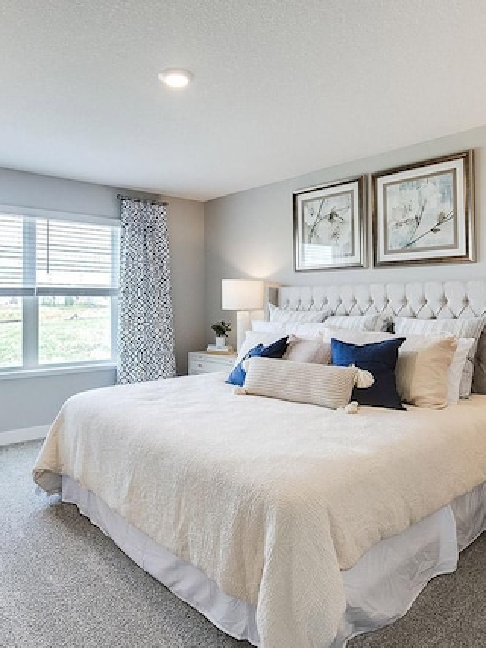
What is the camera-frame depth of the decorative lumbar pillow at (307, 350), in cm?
299.6
